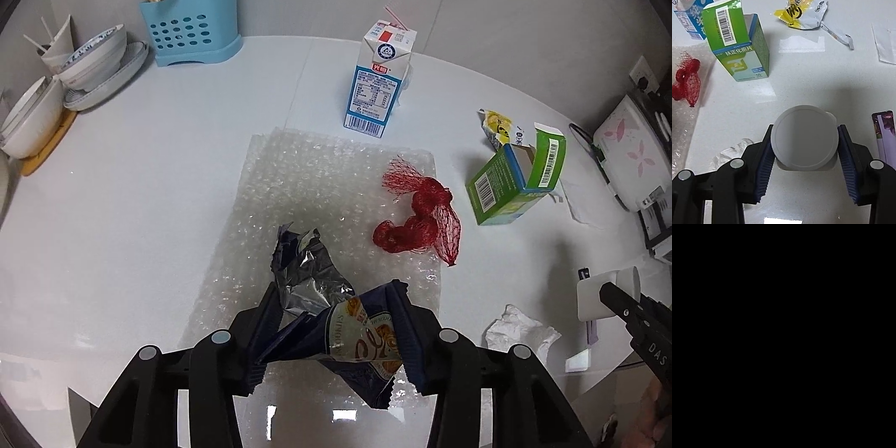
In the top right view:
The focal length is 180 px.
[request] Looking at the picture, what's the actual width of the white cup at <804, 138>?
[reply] Roughly 3.5 centimeters
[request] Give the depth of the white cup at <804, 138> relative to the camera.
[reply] Roughly 8.8 centimeters
